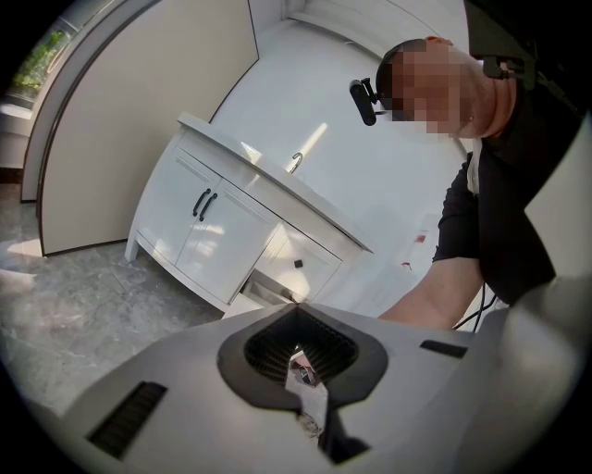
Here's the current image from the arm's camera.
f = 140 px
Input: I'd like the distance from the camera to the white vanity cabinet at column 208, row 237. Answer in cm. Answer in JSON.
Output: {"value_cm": 52.3}
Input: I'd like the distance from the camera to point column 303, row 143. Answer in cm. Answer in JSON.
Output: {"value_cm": 94.0}
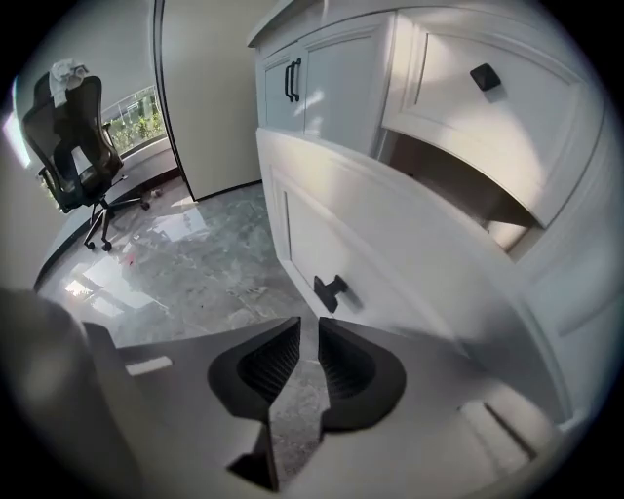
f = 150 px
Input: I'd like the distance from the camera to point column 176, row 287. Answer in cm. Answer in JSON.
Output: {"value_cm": 44.4}
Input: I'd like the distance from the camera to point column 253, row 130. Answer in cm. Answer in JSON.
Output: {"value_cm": 71.7}
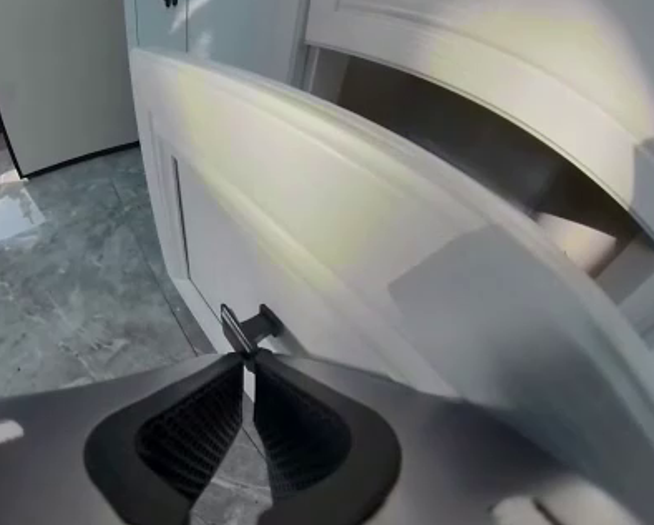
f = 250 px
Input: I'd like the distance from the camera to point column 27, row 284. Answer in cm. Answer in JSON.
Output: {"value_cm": 29.6}
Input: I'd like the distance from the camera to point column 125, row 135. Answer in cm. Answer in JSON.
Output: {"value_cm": 63.4}
